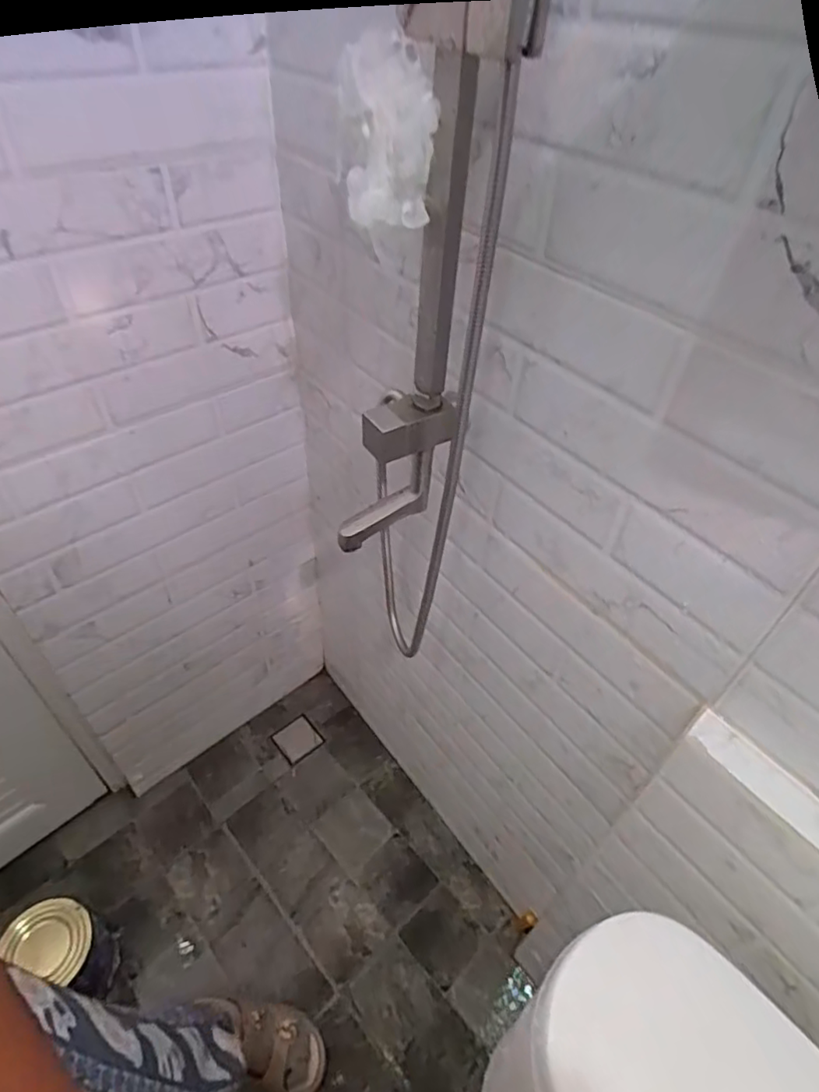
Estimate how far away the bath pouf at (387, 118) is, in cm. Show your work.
Edges: (390, 30), (390, 226)
Physical span ≈ 14.7 cm
Apparent span = 226 - 30 = 196 px
Focal length ≈ 600 px
Depth = focal length · physical span / apparent span = 600 · 14.7 / 196 = 45.0 cm
